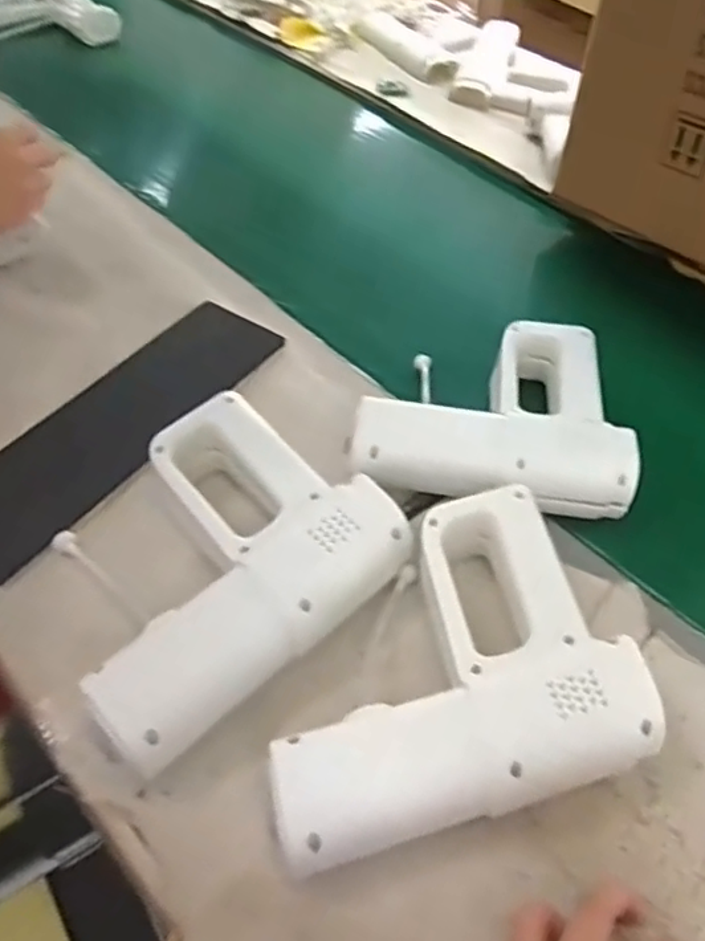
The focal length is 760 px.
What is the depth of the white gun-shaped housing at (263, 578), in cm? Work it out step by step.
Edge pixels: (91, 718), (377, 484)
Real span ≈ 23.6 cm
Apparent span = √((377 - 91)² + (718 - 484)²) = 370 px
Distance = focal length × real span / apparent span = 760 × 23.6 / 370 = 48.5 cm
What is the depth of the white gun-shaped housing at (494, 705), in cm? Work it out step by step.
Edge pixels: (272, 807), (652, 672)
Real span ≈ 23.9 cm
Apparent span = √((652 - 272)² + (807 - 672)²) = 403 px
Distance = focal length × real span / apparent span = 760 × 23.9 / 403 = 45.1 cm
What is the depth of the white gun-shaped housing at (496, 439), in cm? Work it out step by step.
Edge pixels: (355, 414), (641, 460)
Real span ≈ 23.2 cm
Apparent span = √((641 - 355)² + (460 - 414)²) = 290 px
Distance = focal length × real span / apparent span = 760 × 23.2 / 290 = 60.8 cm
